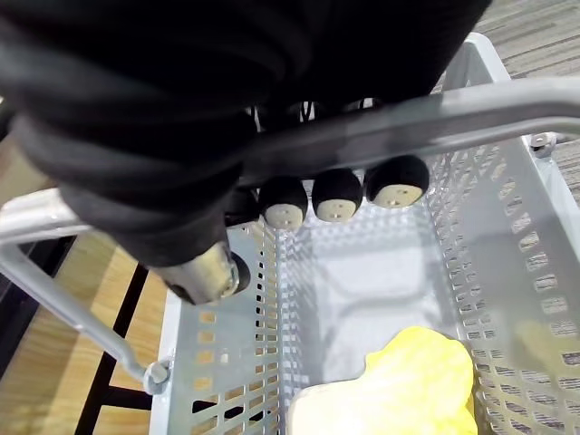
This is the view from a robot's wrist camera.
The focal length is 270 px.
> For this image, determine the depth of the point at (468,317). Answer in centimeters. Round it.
Estimated at 27 cm.
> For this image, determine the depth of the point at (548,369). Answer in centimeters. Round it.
Estimated at 16 cm.
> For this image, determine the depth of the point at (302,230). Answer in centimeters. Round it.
Estimated at 40 cm.
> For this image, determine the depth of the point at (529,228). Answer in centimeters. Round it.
Estimated at 16 cm.
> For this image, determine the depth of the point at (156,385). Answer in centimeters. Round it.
Estimated at 18 cm.
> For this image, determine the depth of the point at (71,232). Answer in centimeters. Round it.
Estimated at 10 cm.
